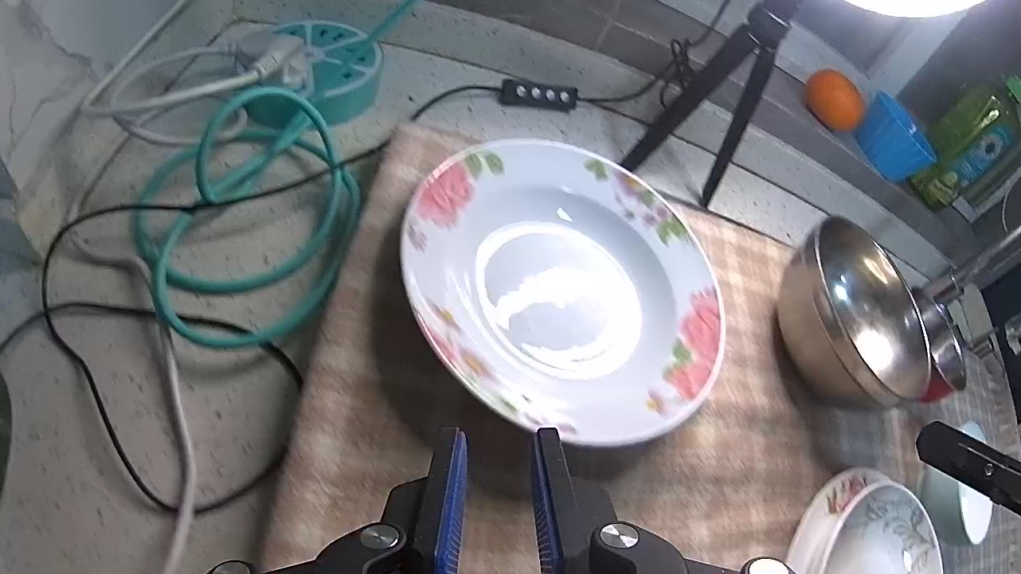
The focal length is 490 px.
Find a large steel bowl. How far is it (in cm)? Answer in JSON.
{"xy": [850, 353], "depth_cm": 23.0}
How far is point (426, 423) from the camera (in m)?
0.214
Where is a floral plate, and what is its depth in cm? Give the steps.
Position in the image: (557, 285)
Edges: (438, 167), (687, 416)
Size in pixels = √((687 - 438)² + (416 - 167)²) = 352 px
Physical size ≈ 17.7 cm
Distance from the camera = focal length × physical size / size in pixels = 490 × 17.7 / 352 = 24.6 cm
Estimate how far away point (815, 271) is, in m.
0.252
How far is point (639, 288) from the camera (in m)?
0.281
